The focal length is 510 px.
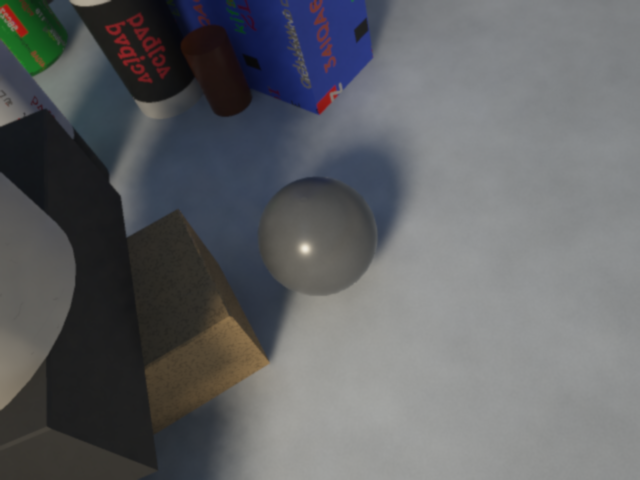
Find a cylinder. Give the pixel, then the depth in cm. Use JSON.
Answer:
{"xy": [217, 70], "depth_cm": 32.0}

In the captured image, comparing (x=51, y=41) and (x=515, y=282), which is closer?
(x=515, y=282)

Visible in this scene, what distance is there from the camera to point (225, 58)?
0.318 m

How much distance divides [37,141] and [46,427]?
0.113 m

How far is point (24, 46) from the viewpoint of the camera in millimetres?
409

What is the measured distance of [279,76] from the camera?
0.325 metres

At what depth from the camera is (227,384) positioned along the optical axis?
0.777 ft

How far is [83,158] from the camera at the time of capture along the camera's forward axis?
22.2 cm

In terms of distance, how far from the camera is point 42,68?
1.403 feet

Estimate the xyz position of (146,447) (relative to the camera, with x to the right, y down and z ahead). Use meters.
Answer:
(-0.058, 0.069, 0.171)

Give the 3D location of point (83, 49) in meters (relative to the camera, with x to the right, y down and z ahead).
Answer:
(-0.203, -0.163, 0.440)

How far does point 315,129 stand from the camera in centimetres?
32.5

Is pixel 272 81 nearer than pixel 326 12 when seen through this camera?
No

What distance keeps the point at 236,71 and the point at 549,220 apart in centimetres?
20.9

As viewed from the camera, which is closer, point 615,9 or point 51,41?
point 615,9

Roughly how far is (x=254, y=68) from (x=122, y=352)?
219 mm

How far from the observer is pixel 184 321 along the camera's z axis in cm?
20.4

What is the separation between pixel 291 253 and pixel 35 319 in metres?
0.107
